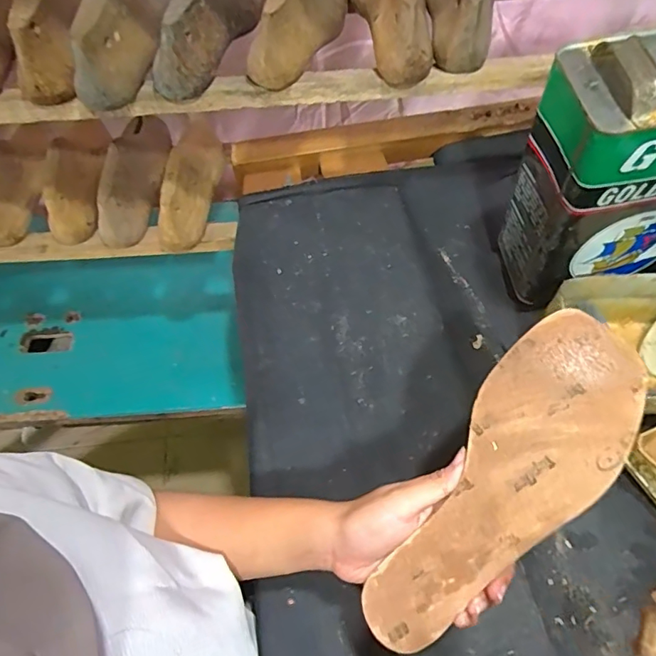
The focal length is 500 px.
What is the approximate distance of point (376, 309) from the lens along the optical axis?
1.826ft

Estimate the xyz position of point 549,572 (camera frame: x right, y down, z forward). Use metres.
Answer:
(0.199, 0.219, 0.448)

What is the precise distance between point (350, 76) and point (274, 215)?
0.658 ft

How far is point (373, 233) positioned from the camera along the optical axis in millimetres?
608

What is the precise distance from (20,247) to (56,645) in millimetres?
578

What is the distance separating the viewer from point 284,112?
1.010 meters

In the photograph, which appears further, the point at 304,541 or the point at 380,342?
the point at 380,342

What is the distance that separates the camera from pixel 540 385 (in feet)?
1.004

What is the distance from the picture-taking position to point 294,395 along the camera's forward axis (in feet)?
1.663

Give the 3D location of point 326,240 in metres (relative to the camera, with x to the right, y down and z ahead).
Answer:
(-0.002, -0.106, 0.606)

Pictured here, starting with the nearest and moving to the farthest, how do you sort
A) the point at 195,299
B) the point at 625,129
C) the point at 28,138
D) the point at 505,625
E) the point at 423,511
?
the point at 423,511 → the point at 625,129 → the point at 505,625 → the point at 28,138 → the point at 195,299

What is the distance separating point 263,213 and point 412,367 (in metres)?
0.277

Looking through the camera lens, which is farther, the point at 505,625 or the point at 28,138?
the point at 28,138

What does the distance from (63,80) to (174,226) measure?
18.6 cm

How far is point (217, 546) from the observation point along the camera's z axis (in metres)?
0.361

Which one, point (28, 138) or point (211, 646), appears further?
point (28, 138)

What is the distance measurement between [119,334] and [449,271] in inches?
22.30

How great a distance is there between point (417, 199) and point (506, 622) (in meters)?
0.473

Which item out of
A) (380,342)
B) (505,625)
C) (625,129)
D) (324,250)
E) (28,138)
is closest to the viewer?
(625,129)

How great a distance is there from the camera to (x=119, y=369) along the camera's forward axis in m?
0.824

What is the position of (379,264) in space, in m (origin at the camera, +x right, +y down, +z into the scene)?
(0.061, -0.075, 0.587)

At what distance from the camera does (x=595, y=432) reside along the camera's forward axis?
0.289 meters

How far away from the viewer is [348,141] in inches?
26.70
